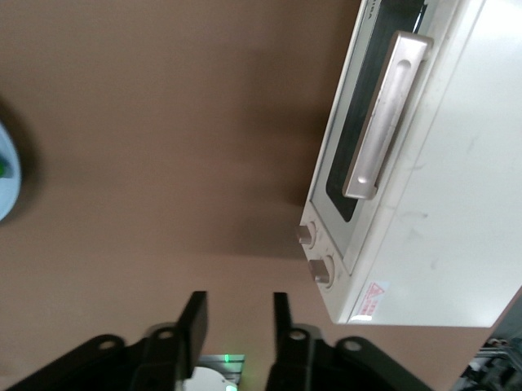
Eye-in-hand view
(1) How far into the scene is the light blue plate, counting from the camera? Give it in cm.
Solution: Looks like 38.9 centimeters.
